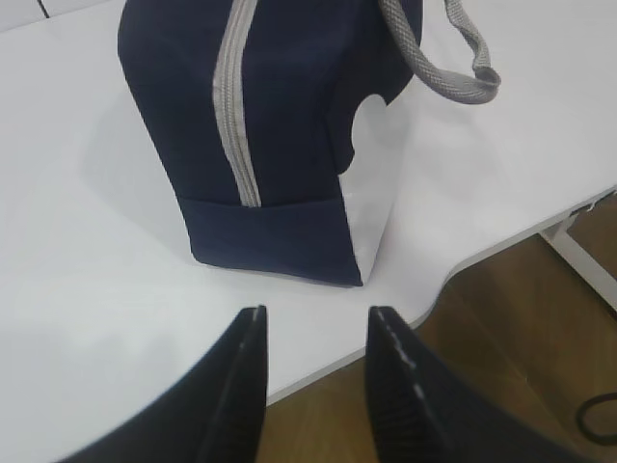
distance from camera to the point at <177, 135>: 25.8 centimeters
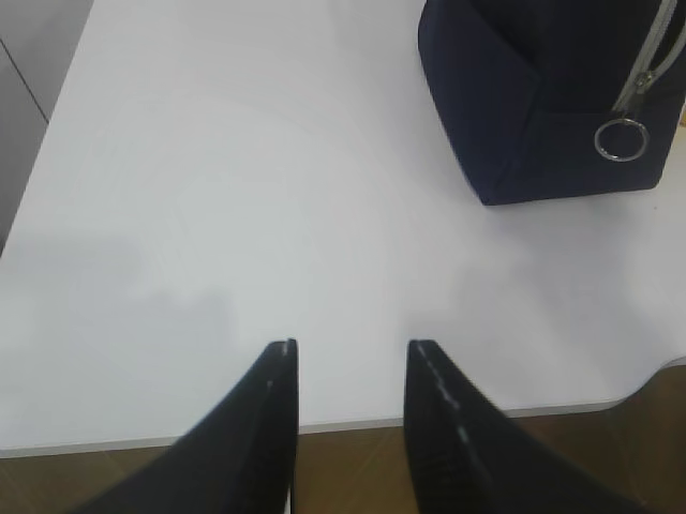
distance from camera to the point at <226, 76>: 50.2 centimeters
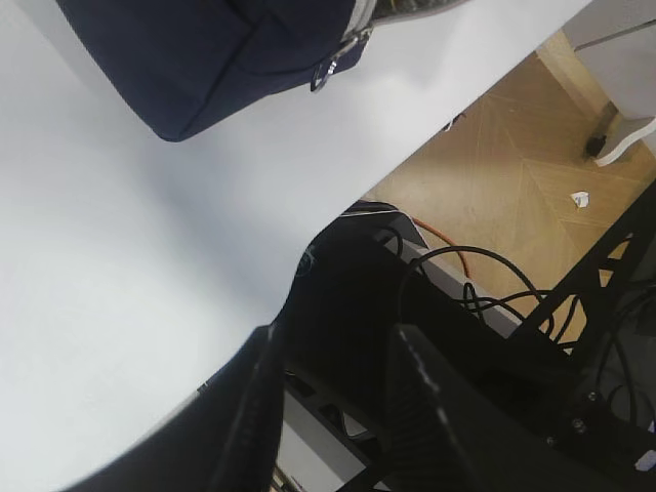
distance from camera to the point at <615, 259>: 52.0 centimeters
